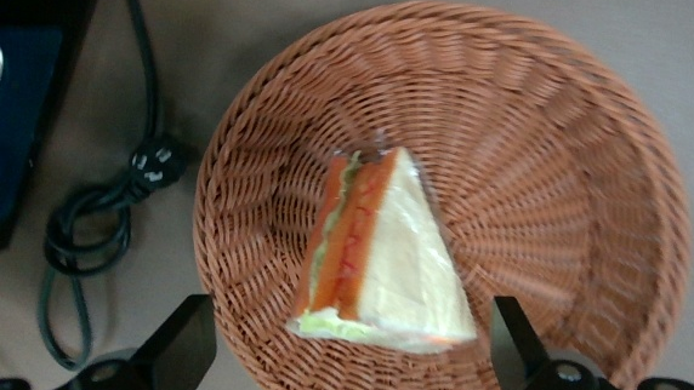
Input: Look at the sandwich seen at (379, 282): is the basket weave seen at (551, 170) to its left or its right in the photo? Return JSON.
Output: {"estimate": "right"}
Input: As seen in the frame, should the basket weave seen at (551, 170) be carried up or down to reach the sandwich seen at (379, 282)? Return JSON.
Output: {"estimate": "down"}
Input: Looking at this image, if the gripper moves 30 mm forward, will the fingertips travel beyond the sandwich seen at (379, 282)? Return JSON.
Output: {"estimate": false}
